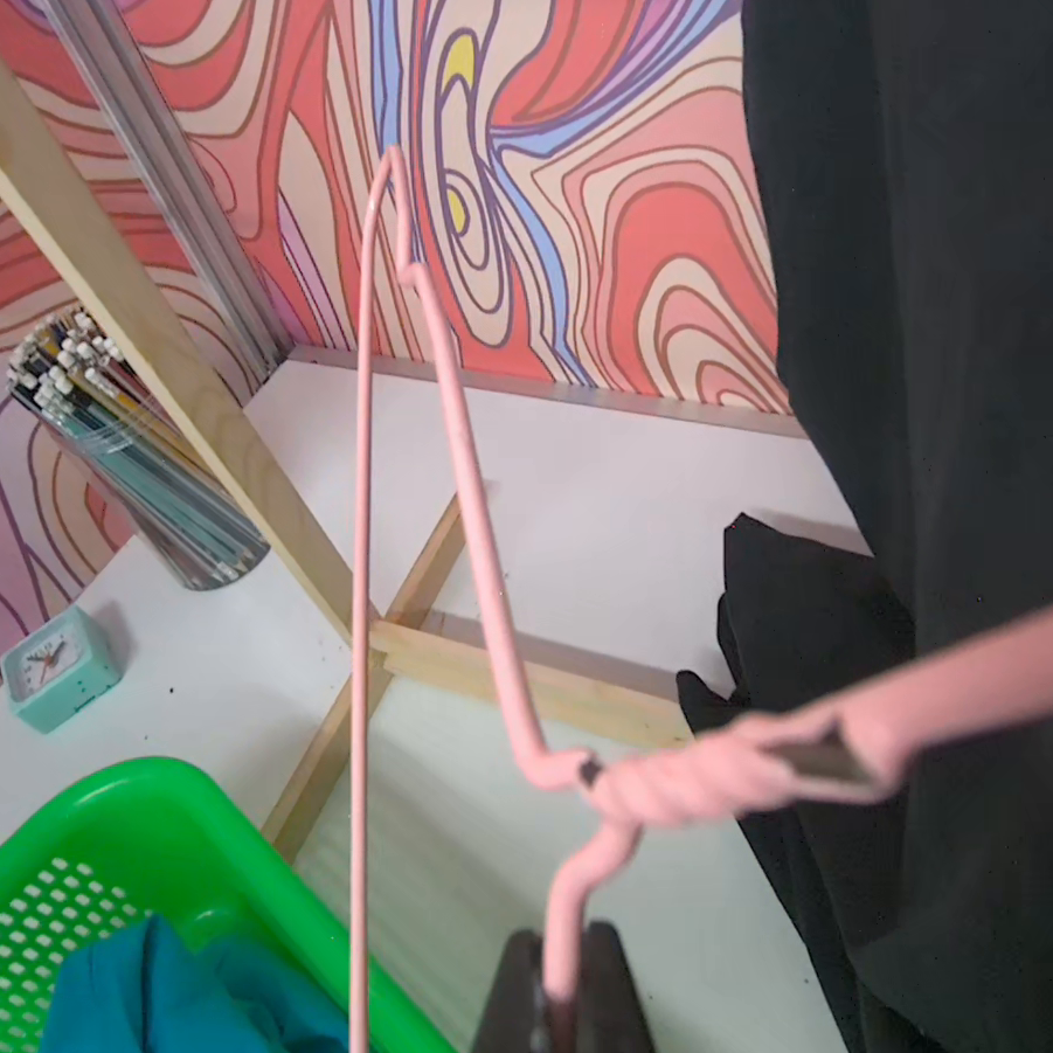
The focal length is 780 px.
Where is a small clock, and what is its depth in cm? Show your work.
Location: (60, 666)
Opposite edges: (32, 635), (83, 706)
Apparent size = √((83 - 32)² + (706 - 635)²) = 87 px
Actual size ≈ 6.4 cm
Distance from the camera = focal length · actual size / apparent size = 780 · 6.4 / 87 = 57.4 cm
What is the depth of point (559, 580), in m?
0.530
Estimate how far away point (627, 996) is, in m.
0.080
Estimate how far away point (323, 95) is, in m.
0.580
